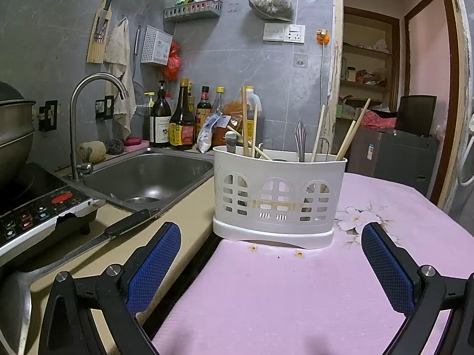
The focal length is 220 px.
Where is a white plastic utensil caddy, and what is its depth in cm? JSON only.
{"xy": [264, 200], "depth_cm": 27.6}
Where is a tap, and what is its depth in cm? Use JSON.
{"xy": [85, 169], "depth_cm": 38.4}
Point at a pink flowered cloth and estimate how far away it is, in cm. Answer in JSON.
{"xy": [264, 312], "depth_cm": 17.7}
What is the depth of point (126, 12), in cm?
50.9
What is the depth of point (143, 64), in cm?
70.7
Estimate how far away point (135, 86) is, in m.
0.68
